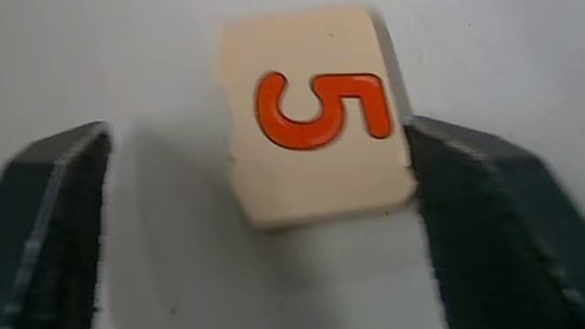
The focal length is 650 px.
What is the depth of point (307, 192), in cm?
10.4
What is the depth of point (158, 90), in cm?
11.5
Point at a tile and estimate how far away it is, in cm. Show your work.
Pixel: (318, 149)
Edges: (234, 129), (392, 100)
Apparent size = √((392 − 234)² + (129 − 100)²) = 161 px
Real size ≈ 2.7 cm
Distance from the camera = focal length × real size ÷ apparent size = 650 × 2.7 ÷ 161 = 10.9 cm
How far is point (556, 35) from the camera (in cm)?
11.0
